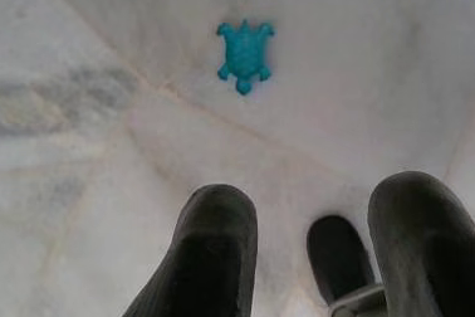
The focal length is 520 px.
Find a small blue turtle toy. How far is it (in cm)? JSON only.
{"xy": [243, 53], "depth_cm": 64.5}
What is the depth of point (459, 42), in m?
0.64
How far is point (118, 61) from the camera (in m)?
0.67
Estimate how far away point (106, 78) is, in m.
0.67
